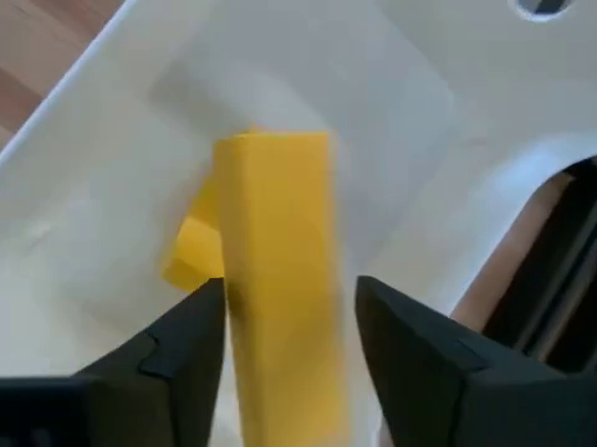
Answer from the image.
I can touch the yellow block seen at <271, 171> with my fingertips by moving 0.3 inches left, 1.4 inches up and 0.2 inches back.
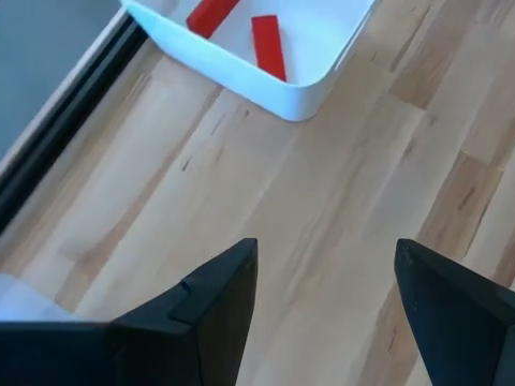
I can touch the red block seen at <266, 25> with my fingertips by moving 1.7 inches left, 3.8 inches up and 10.5 inches forward.
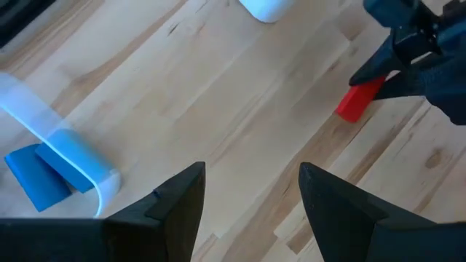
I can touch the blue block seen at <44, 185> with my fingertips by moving 7.7 inches left, 2.7 inches down and 3.9 inches forward.
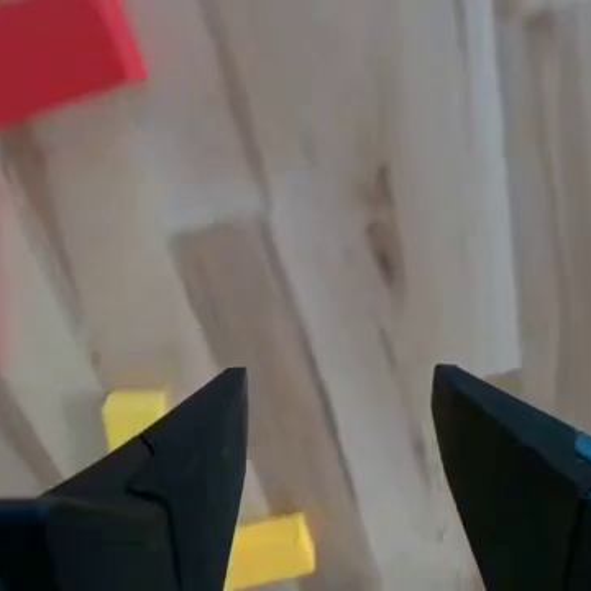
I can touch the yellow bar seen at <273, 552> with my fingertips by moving 0.9 inches left, 6.2 inches down and 4.2 inches forward.
